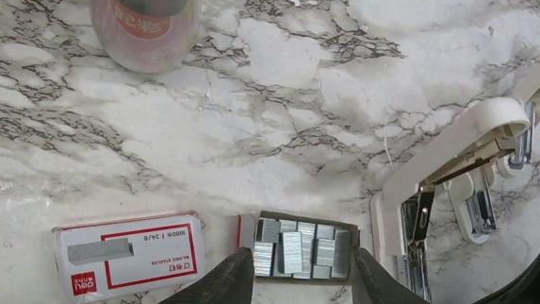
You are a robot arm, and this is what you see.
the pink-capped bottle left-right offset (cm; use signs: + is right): -6.1
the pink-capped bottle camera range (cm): 15.7
